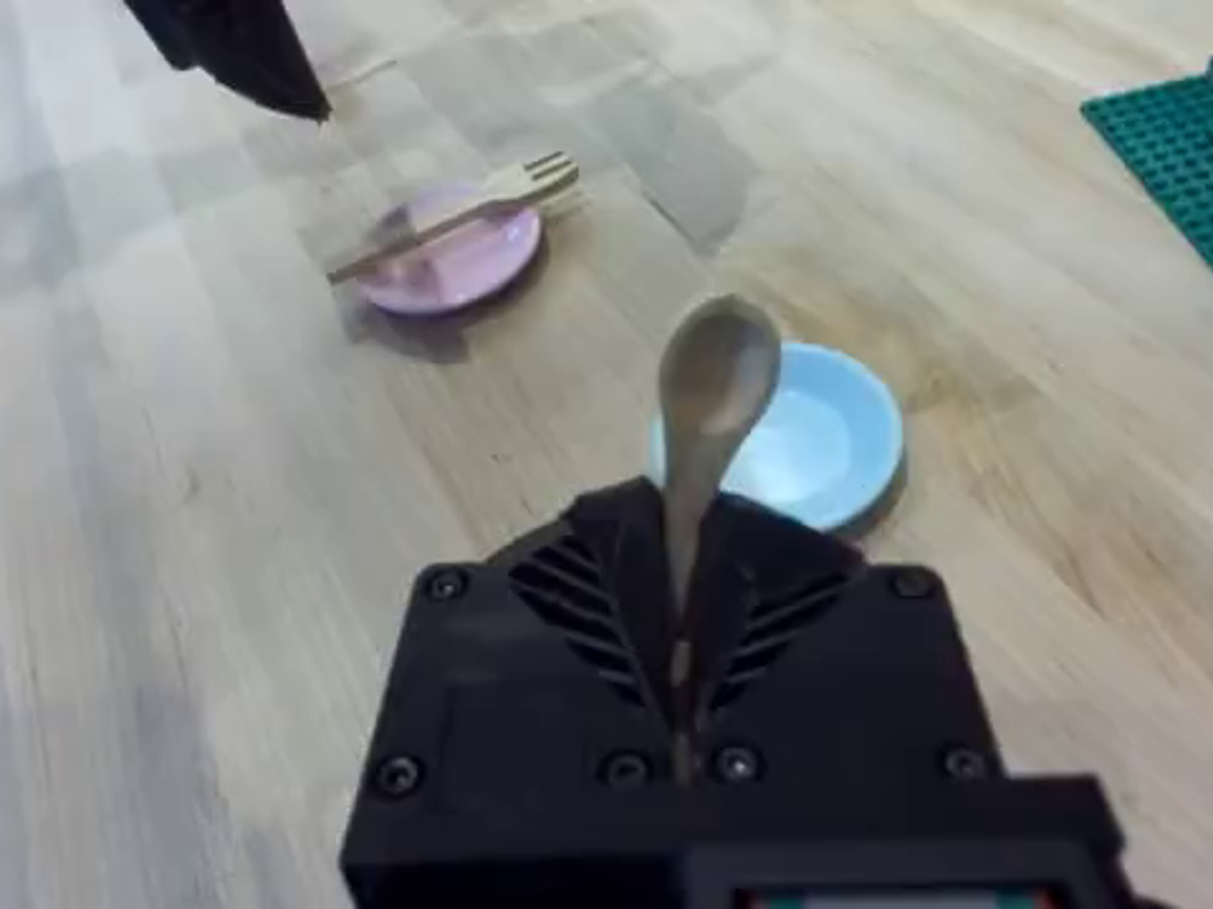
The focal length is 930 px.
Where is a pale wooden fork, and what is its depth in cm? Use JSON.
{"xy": [521, 185], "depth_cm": 38.9}
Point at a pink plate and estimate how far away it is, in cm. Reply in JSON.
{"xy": [443, 276], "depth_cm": 37.7}
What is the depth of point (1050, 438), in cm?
29.0
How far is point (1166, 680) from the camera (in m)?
0.24
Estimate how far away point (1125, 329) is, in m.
0.31
